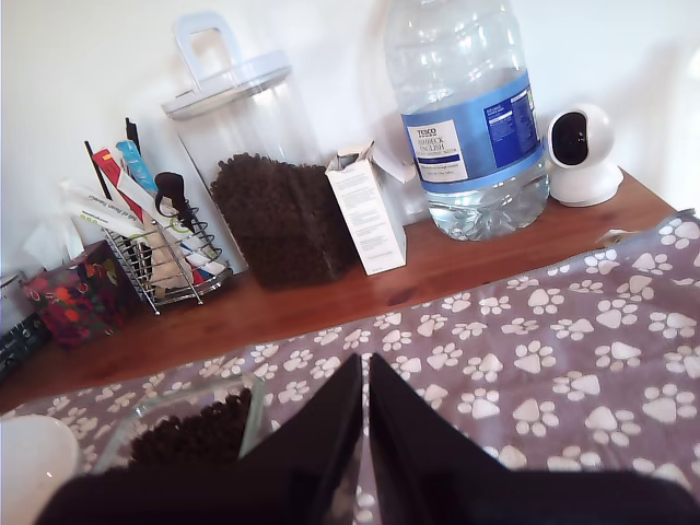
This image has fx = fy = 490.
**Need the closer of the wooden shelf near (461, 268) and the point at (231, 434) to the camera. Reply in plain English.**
It looks like the point at (231, 434) is nearer.

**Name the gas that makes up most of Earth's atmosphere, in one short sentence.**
Nitrogen makes up most of Earth's atmosphere.

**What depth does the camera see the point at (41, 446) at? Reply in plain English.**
Around 41.3 centimeters.

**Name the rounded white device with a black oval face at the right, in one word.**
Camera

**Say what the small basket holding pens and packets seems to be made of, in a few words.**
Thin metal wire

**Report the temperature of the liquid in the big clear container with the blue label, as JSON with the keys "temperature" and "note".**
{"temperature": null, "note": "can't be told from a photo"}

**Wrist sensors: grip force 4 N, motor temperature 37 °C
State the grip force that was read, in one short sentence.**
The grip force reads 4 N.

